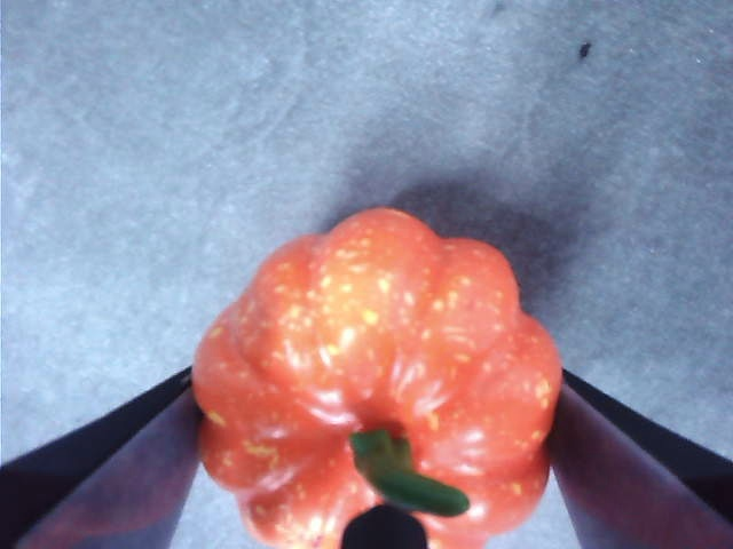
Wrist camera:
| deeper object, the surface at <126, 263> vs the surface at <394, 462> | The surface at <126, 263>. |
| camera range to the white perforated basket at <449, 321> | No white perforated basket visible. |
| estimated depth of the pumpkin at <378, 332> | 9.4cm. |
